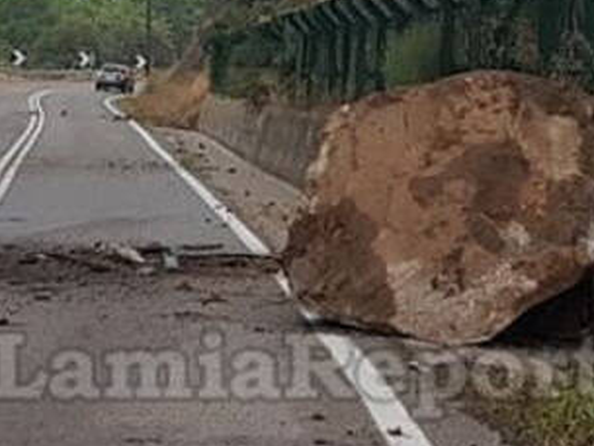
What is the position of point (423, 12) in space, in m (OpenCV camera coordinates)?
(1.44, -2.40, 18.52)

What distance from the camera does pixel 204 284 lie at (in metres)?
12.2

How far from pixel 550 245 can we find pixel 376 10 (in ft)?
38.3

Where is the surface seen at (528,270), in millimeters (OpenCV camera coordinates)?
(1352, 280, 9439)

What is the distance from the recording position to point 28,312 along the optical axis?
432 inches

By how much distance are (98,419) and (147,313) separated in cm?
314

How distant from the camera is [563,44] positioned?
13.1 metres

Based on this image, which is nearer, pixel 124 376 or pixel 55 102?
pixel 124 376

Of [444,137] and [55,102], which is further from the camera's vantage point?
[55,102]

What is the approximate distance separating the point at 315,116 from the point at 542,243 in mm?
13695

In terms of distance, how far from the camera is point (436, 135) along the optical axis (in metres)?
10.5

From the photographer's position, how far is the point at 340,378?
8.59 m

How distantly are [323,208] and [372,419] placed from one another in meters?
3.18

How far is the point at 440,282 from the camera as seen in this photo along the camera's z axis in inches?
383

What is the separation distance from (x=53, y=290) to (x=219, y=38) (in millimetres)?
27874

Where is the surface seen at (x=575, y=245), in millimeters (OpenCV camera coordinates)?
(1627, 131, 9432)

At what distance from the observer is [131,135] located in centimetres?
3667

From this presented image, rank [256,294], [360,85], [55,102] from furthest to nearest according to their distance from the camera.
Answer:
[55,102] → [360,85] → [256,294]

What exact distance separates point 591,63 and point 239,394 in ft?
17.0

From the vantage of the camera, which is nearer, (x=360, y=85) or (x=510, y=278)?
(x=510, y=278)

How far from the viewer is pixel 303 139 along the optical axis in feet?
75.9

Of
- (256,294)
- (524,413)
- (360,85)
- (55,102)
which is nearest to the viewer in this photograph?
(524,413)

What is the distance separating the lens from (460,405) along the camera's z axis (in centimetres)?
786
